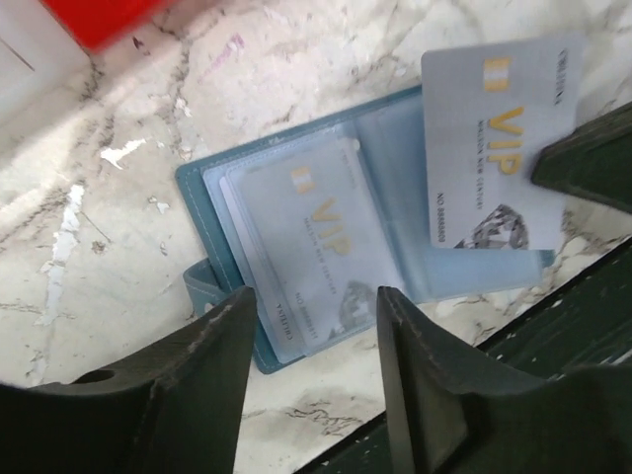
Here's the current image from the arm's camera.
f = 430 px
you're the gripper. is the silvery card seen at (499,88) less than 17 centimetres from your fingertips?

yes

